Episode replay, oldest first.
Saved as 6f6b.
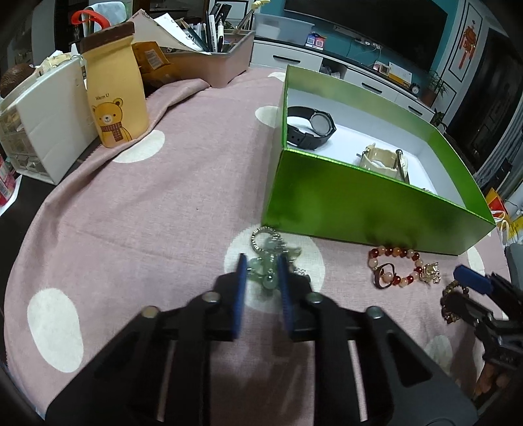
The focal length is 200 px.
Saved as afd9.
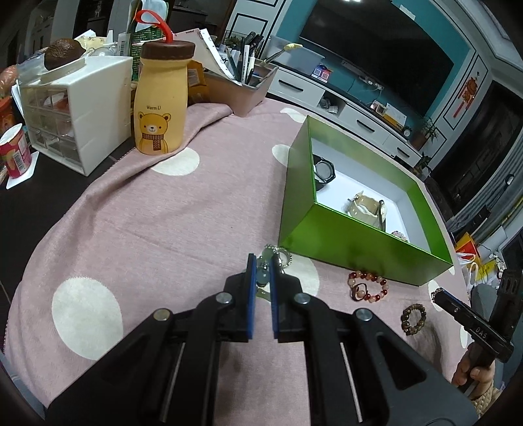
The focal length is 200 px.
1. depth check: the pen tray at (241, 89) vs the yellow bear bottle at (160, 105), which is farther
pen tray
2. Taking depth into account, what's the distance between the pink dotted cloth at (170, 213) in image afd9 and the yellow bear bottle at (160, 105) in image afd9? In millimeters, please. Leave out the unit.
120
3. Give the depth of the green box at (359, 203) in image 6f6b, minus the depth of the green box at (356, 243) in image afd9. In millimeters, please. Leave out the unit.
-63
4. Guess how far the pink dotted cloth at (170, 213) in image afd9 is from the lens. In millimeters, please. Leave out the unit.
184
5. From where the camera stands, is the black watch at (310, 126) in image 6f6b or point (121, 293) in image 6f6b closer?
point (121, 293) in image 6f6b
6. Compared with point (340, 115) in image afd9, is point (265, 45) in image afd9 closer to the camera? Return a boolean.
true
